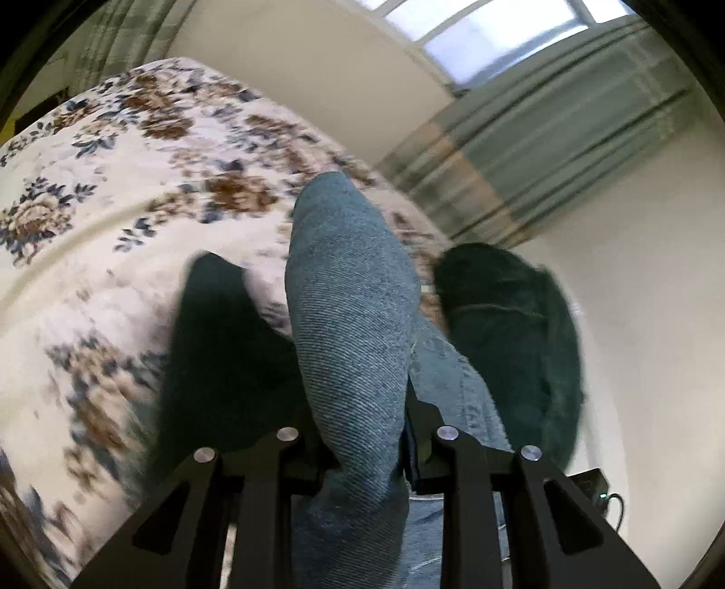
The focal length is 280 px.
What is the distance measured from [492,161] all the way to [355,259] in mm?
1334

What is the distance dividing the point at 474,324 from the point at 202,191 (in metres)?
0.713

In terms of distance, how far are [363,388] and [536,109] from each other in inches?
56.13

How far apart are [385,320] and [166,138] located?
669mm

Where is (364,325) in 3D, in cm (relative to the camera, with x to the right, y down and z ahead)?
(0.0, 0.6, 9.6)

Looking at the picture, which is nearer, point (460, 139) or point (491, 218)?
point (460, 139)

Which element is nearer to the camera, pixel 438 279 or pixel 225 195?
pixel 225 195

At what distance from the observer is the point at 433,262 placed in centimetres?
100.6

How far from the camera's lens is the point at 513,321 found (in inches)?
25.94

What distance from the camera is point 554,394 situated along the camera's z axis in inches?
22.28

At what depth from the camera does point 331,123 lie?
3.456ft

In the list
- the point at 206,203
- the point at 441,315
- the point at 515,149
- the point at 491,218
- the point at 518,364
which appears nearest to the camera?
the point at 206,203

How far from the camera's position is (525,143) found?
0.976m

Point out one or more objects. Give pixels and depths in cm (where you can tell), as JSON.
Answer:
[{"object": "cream wall", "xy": [644, 272]}, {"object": "blue jeans", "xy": [349, 326], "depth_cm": 9.5}]

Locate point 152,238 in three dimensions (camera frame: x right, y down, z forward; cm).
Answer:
(-34.2, -11.0, 33.8)

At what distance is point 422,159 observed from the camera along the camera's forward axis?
3.671ft

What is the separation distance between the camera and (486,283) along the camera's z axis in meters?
0.737

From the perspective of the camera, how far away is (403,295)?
11.7cm
